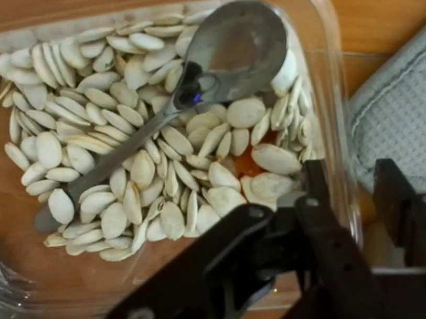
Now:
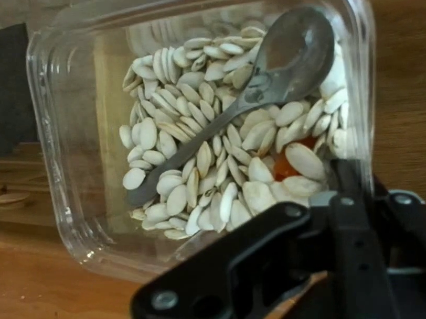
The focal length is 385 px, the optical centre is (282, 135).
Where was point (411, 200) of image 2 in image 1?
on the gripper
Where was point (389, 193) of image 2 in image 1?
on the gripper
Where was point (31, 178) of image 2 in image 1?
out of view
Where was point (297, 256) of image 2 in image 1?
on the gripper
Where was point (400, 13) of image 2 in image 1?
out of view
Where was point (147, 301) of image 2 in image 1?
on the gripper
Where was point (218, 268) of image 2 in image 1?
on the gripper
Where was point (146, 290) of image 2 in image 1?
on the gripper
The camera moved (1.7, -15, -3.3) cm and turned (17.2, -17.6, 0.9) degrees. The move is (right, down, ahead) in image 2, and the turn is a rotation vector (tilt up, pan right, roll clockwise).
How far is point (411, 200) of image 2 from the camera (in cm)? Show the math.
Match in image 1: it moves with the camera, so can't triangulate
Depth by eye ≈ 12.8 cm
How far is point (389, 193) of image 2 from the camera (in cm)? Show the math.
Match in image 1: it moves with the camera, so can't triangulate
Depth by eye ≈ 13.5 cm
